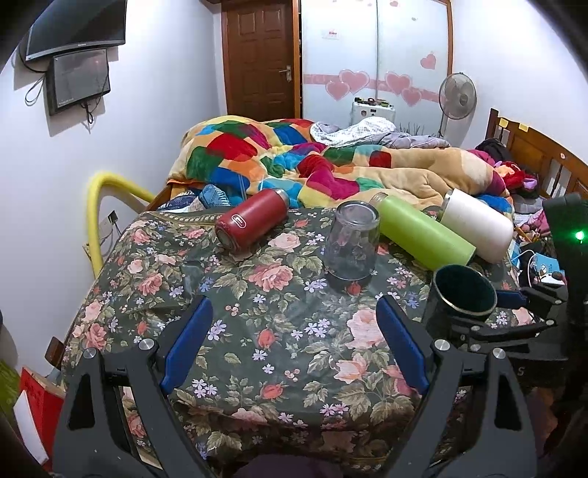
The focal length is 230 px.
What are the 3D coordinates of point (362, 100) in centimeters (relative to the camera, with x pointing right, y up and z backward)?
(58.0, 115.9, -160.8)

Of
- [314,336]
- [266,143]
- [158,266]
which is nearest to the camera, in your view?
[314,336]

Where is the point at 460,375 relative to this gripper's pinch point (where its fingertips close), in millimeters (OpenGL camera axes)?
(55, -11, 82)

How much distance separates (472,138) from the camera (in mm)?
1347

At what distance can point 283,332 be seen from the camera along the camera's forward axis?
235 millimetres

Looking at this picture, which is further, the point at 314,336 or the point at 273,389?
the point at 314,336

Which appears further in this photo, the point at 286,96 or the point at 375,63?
the point at 286,96

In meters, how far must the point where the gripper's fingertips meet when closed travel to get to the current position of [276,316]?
0.14

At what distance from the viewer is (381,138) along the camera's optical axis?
2.592ft

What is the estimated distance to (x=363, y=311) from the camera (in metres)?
0.25

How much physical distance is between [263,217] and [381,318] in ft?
0.83

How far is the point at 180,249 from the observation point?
421mm

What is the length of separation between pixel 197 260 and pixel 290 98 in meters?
2.54

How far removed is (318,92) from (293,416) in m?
2.20

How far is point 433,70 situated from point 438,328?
7.885ft

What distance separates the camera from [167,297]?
1.023ft

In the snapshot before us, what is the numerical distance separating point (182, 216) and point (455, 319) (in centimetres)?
65.4

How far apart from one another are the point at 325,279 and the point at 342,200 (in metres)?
0.33

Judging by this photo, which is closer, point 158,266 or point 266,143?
point 158,266

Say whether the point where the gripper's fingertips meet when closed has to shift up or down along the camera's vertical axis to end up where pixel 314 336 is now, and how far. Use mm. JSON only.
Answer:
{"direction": "down", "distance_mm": 74}

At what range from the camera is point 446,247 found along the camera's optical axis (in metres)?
0.24

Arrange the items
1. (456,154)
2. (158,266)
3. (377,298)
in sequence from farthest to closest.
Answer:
(456,154)
(158,266)
(377,298)

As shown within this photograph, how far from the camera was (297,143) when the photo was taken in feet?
3.15

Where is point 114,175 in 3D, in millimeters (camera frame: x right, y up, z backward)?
(-999, 338, -930)

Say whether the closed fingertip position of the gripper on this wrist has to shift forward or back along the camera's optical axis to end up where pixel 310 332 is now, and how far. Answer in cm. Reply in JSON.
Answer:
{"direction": "forward", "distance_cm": 10.3}

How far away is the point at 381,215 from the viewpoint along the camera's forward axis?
31.2 centimetres

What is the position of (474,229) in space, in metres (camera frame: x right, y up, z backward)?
(0.276, 0.011, -0.265)
